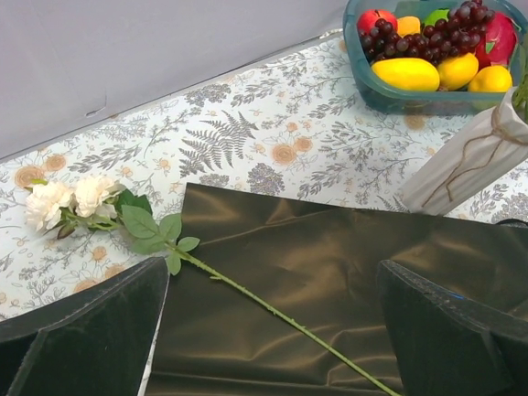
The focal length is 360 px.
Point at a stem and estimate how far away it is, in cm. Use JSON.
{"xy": [186, 256], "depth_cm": 49.0}
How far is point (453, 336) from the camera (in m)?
0.086
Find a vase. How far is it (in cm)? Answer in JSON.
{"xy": [495, 141], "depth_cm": 40.7}
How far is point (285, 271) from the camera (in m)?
0.525
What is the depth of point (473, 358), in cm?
7.8
